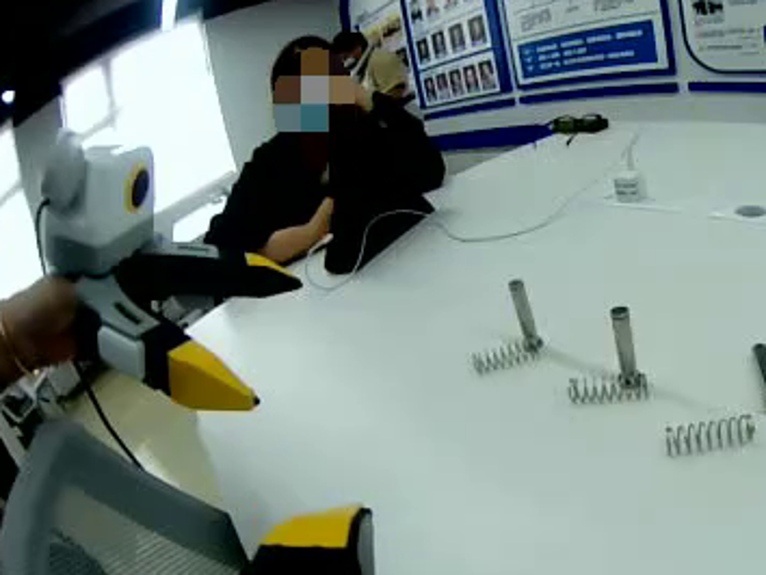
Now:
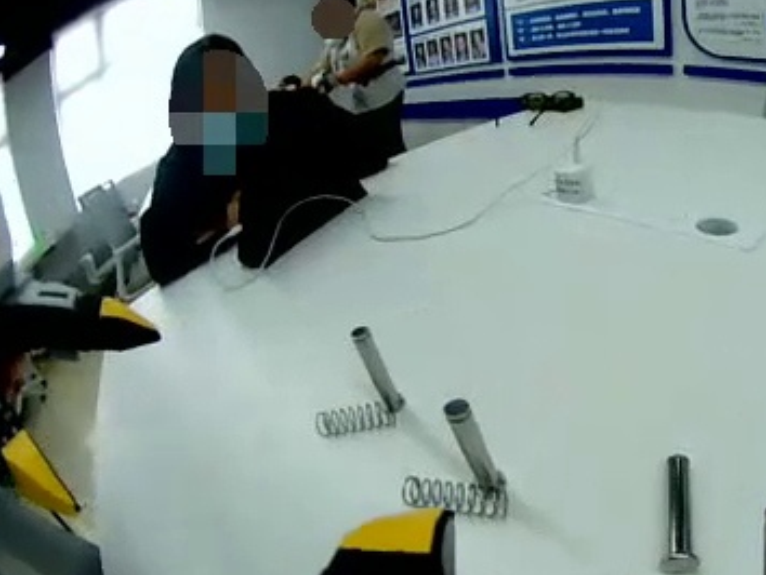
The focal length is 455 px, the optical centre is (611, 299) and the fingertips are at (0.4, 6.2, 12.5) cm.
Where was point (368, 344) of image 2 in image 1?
[520, 294]
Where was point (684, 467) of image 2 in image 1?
[765, 351]
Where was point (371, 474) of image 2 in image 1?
[530, 388]
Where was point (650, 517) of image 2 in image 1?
[748, 381]
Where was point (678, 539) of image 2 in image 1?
out of view
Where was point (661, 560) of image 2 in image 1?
[763, 402]
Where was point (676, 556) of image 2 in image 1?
out of view
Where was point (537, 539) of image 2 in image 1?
[673, 406]
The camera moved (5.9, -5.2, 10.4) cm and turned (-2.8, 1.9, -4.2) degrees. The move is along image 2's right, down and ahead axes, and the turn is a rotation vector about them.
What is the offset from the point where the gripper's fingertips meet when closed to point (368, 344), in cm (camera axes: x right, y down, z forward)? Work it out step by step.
In image 1: (520, 294)
Lens distortion: too large to triangulate
Depth by eye: about 22.7 cm
Right of the camera: about -13.5 cm
Down from the camera: about 2.5 cm
Offset = (right, down, depth) - fingertips = (-13.5, 2.5, 22.7) - (0.4, 6.2, 12.5) = (-13.9, -3.7, 10.2) cm
Between the fingers? no
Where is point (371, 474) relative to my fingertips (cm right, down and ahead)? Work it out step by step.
In image 1: (530, 388)
Lens distortion: too large to triangulate
Depth by eye: about 21.1 cm
Right of the camera: about -13.2 cm
Down from the camera: about 9.6 cm
Offset = (right, down, depth) - fingertips = (-13.2, 9.6, 21.1) - (0.4, 6.2, 12.5) = (-13.6, 3.4, 8.6) cm
Between the fingers? no
